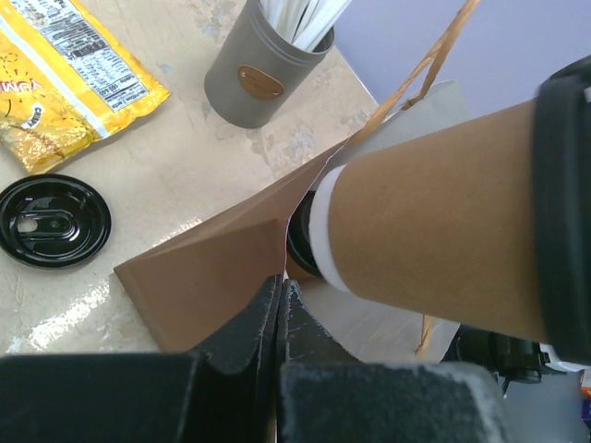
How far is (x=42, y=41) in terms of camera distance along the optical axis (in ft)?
1.170

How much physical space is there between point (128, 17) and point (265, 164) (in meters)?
0.253

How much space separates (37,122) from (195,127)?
16.8cm

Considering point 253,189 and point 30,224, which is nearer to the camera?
point 30,224

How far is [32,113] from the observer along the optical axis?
336 millimetres

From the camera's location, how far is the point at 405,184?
115mm

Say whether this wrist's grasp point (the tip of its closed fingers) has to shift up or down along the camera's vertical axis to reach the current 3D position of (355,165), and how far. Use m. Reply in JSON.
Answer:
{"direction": "up", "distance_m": 0.048}

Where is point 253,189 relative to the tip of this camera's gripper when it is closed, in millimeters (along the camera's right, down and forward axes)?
(-55, -70, 327)

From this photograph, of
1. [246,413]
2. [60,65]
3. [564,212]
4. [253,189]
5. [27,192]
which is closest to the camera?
[246,413]

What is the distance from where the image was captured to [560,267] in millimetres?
82

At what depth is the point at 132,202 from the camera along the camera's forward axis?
386 mm

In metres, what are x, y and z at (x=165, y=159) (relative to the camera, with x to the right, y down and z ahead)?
(-0.159, -0.077, 0.421)

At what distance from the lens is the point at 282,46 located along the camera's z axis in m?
0.373

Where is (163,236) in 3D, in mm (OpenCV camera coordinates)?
(-151, 13, 393)

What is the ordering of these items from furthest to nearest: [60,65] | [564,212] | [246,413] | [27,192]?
1. [60,65]
2. [27,192]
3. [564,212]
4. [246,413]

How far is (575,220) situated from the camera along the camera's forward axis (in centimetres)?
8.0

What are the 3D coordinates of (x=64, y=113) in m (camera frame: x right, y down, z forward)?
(-0.235, -0.110, 0.352)

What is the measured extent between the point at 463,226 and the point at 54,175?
1.190ft

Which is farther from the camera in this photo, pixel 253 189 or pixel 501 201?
pixel 253 189

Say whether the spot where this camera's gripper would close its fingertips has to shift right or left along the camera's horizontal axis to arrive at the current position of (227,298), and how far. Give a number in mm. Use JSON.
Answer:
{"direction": "left", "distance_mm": 30}

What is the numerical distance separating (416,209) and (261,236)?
0.065 metres

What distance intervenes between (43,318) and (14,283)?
3.9cm

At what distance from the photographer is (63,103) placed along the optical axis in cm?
35.4

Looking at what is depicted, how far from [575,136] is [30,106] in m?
0.419

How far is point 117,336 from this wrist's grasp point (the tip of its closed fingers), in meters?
0.267

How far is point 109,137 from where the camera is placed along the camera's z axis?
393mm

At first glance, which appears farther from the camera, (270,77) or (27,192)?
(270,77)
